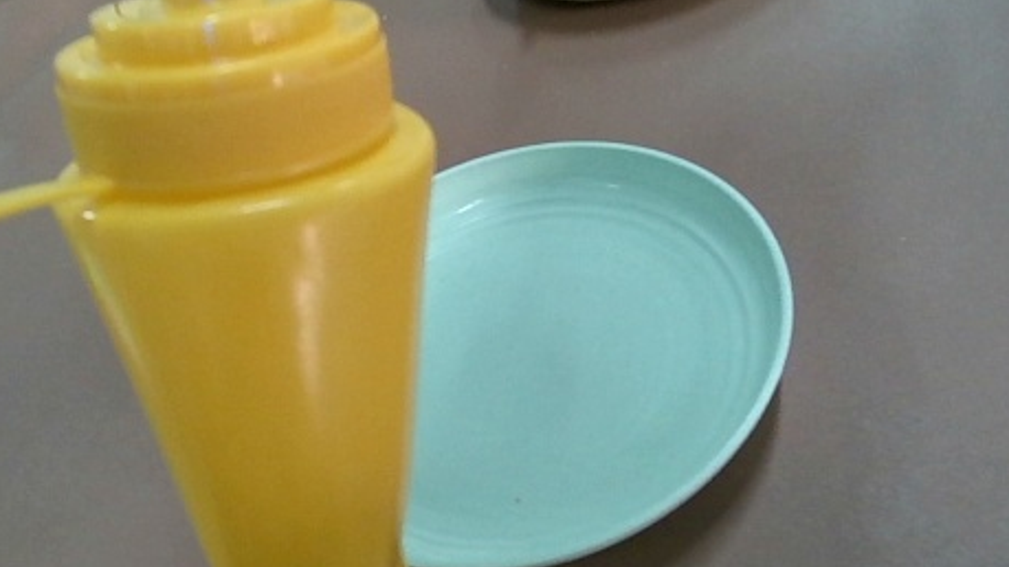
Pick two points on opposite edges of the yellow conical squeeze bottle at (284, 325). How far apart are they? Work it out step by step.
True span ≈ 3.2 cm
Endpoints: (111, 325), (416, 325)
Span in the image = 416 - 111 = 305 px
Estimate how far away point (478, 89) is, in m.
0.465
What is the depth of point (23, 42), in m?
0.782
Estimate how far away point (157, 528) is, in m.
0.343
